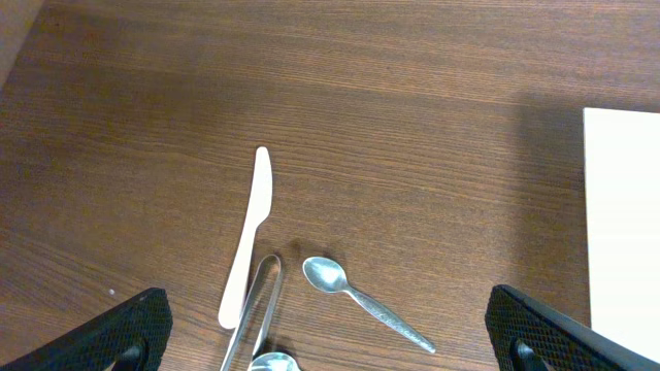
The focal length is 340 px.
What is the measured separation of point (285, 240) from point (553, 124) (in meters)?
0.286

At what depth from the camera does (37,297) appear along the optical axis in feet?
1.118

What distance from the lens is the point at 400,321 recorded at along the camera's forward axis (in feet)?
0.960

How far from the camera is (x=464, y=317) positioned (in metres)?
0.287

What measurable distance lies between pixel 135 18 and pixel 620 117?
0.548 m

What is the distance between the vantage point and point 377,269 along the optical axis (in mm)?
307

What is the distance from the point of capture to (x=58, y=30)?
44.7cm

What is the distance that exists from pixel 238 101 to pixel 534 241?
1.089 ft

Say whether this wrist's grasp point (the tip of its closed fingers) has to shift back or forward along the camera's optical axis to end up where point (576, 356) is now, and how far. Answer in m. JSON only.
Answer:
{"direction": "back", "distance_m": 0.033}

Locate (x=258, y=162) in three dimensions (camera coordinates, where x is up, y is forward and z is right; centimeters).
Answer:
(2.5, 35.1, -7.7)

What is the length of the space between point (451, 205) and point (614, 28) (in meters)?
0.261

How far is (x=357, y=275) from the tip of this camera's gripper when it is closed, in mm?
220

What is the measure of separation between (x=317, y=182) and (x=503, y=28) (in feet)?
0.871

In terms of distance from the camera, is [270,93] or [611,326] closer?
[611,326]

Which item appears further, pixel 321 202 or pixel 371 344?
pixel 321 202

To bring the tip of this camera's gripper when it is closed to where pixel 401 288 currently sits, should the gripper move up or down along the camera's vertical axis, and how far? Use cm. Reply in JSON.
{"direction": "down", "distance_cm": 5.8}

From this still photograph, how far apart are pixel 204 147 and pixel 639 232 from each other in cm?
41.9

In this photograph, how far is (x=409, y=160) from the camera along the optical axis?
333mm

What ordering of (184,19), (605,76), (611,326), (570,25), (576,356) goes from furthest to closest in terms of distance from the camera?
1. (184,19)
2. (570,25)
3. (605,76)
4. (611,326)
5. (576,356)

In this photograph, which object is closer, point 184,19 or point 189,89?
point 189,89

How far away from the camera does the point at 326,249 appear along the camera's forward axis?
0.318 metres

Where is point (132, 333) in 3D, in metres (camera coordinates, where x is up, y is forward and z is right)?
(-0.035, 0.078, -0.047)

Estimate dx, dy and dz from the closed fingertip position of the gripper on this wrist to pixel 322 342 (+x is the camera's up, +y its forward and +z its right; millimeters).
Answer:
(-105, 200, -7)

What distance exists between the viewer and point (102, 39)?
0.432 metres

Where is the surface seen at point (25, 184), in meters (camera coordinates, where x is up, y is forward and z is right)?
(0.002, 0.382, -0.353)

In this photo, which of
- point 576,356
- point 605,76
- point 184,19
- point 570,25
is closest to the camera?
point 576,356

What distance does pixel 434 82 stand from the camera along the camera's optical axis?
35.4cm
